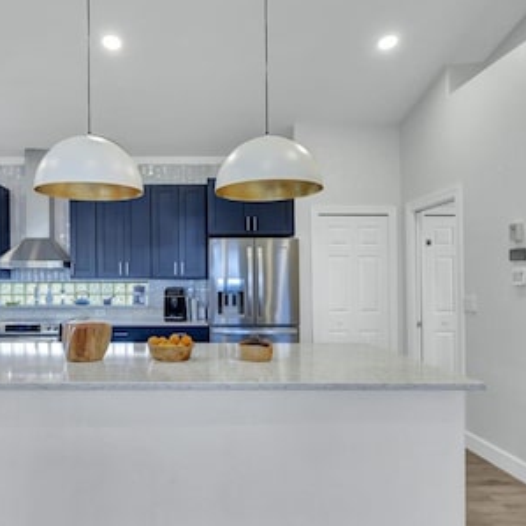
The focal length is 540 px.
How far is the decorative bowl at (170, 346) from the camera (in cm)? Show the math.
Edges: (147, 344), (194, 344)
Actual size ≈ 22.6 cm
Size in pixels = 194 - 147 = 47 px
Distance = focal length · actual size / size in pixels = 540 · 22.6 / 47 = 259.7 cm
